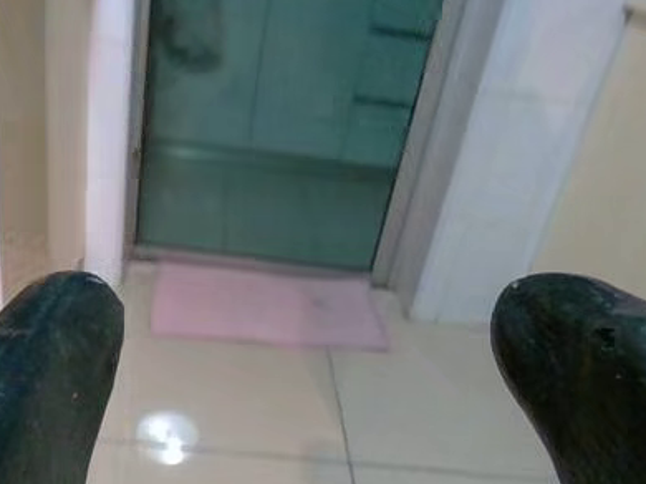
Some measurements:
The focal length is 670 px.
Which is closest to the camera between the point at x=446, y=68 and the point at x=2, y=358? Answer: The point at x=2, y=358.
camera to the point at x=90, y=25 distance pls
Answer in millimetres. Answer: 1158 mm.
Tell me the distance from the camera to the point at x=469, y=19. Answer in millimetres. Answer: 1349 mm.
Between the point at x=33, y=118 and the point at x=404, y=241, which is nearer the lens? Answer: The point at x=33, y=118.
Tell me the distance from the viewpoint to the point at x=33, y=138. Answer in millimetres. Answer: 925 mm.
